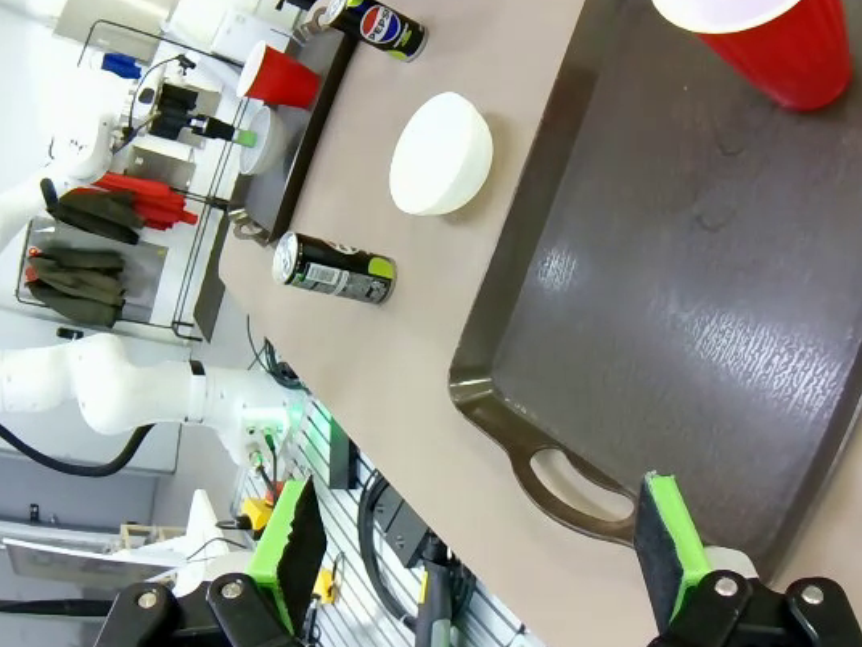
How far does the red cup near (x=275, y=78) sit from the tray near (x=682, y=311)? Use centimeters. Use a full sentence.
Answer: From the tray near (x=682, y=311) to the red cup near (x=275, y=78) it is 70.4 centimeters.
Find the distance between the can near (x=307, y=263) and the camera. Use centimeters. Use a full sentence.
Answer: The range from the camera to the can near (x=307, y=263) is 52.3 centimeters.
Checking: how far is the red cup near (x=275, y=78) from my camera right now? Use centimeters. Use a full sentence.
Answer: Along the camera's viewing axis, the red cup near (x=275, y=78) is 78.1 centimeters out.
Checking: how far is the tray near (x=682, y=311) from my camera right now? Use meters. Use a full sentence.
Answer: The tray near (x=682, y=311) sits 0.339 meters from the camera.
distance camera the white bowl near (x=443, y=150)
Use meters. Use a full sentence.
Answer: The z-distance from the camera to the white bowl near (x=443, y=150) is 0.479 meters.
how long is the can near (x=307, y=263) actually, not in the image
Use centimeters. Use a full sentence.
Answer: Based on the photo, the length of the can near (x=307, y=263) is estimated at 12.0 centimeters.
